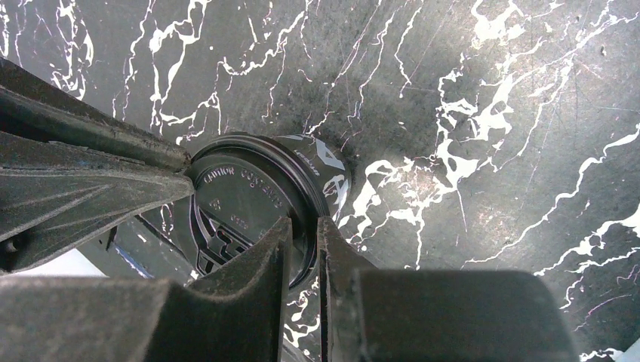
dist pixel (161, 250) to pixel (306, 67)? (in centimetres) Round it. Say it as you would aloud.
Twenty-seven centimetres

dist pixel (558, 61) to pixel (408, 225)? (in centimetres) Round it. Say it as you would aloud.
Thirteen centimetres

dist pixel (477, 234) to pixel (123, 264)? (in centimetres) Round it. Say it as you would aloud.
Forty centimetres

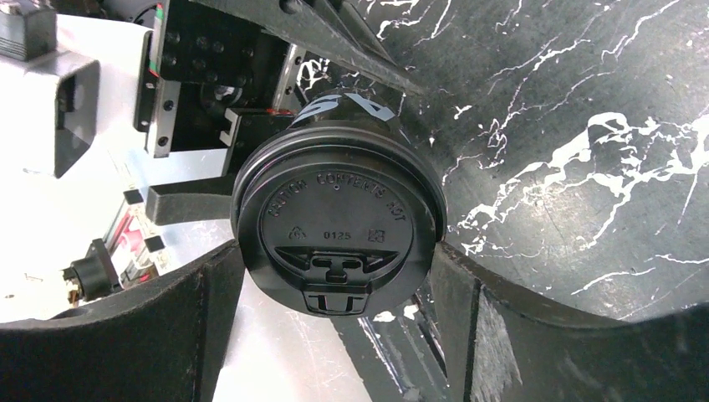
dist pixel (385, 146) to pixel (55, 112)? (in centimetres) Round it. Say it as you would aloud.
Twelve centimetres

dist pixel (395, 248) to pixel (431, 64)? (in centimetres) Round it. Say it as you would aloud.
Twenty-one centimetres

dist pixel (268, 56) to pixel (33, 305)? (in centimetres) Round it. Say it as you would aloud.
One hundred three centimetres

